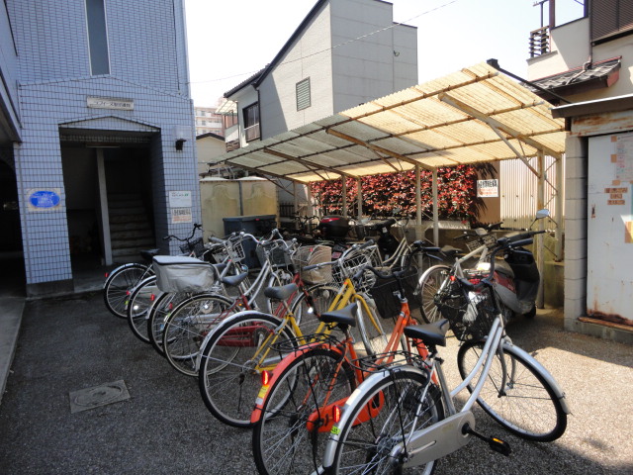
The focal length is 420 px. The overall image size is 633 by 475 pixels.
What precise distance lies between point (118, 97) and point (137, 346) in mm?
5247

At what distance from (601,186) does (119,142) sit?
8646 mm

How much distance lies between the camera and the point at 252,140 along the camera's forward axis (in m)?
19.2

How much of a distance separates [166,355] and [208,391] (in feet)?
2.99

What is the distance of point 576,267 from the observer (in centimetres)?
450

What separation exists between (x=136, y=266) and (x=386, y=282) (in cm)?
423

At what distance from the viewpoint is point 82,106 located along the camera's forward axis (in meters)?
7.57

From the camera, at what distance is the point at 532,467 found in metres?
2.47

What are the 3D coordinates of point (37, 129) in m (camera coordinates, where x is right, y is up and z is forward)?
(-4.82, 1.87, 7.16)

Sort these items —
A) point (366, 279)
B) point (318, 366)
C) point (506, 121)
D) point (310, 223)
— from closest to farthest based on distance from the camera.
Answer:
1. point (318, 366)
2. point (366, 279)
3. point (506, 121)
4. point (310, 223)

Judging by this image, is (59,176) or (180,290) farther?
(59,176)

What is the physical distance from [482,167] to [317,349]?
7.35 meters

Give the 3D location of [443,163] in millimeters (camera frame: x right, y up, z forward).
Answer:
(2384, 1382, 7785)

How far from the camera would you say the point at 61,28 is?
7430 mm

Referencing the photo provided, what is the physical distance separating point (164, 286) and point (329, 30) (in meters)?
12.9

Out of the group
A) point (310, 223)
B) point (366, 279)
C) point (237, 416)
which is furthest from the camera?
point (310, 223)

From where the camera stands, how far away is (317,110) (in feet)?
48.4

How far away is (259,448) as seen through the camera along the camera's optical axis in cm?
217

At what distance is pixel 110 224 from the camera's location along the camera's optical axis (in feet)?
36.6

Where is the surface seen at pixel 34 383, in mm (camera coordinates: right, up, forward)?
(-2648, -1368, 3893)

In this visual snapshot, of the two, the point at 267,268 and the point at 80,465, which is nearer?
the point at 80,465

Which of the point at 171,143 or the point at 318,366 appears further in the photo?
the point at 171,143

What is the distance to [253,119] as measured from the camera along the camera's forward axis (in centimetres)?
1927
